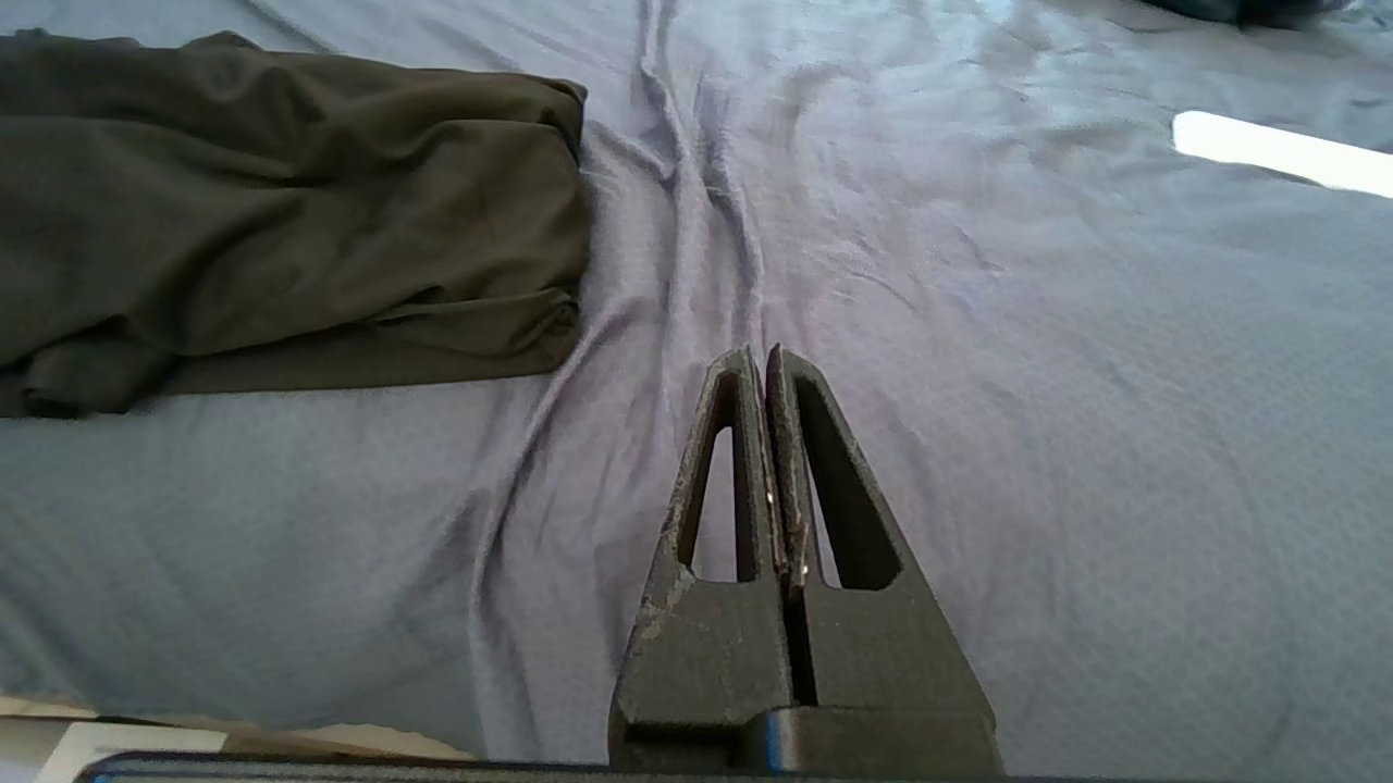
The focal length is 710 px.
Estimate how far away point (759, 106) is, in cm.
48.0
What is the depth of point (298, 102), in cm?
30.8
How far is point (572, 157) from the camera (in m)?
0.340
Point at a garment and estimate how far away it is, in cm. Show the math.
Position in the image: (283, 207)
Edge pixels: (296, 53), (296, 389)
Size in the image = 389 - 53 = 336 px
True size ~ 15.6 cm
Distance from the camera = focal length * true size / size in the image = 710 * 15.6 / 336 = 33.0 cm
